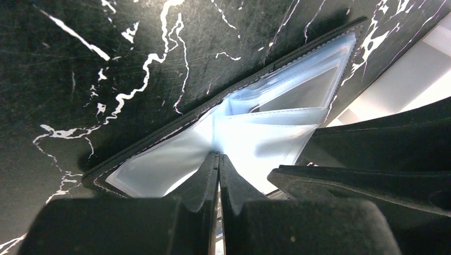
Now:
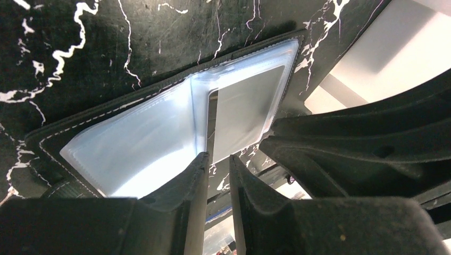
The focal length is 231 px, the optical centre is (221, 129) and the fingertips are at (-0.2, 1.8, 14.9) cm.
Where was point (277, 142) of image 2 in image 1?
[291, 175]
